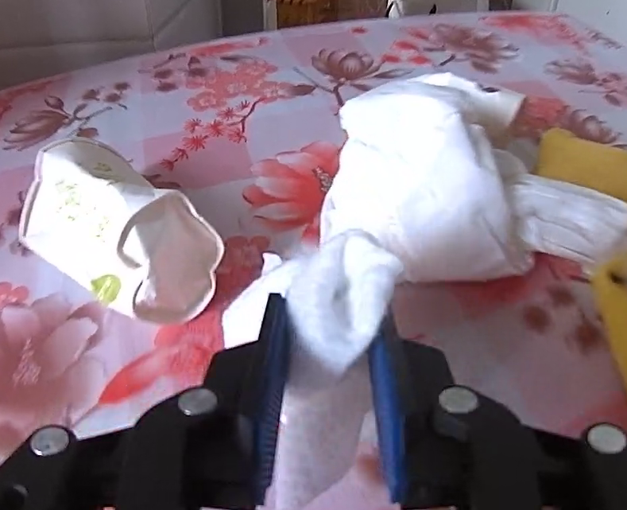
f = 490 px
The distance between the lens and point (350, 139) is 0.172 m.
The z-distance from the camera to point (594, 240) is 0.167 m.
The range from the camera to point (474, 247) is 0.167 m.
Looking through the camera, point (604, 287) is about 0.155 m away.
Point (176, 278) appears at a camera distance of 0.173 m.
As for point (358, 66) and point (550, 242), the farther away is point (358, 66).
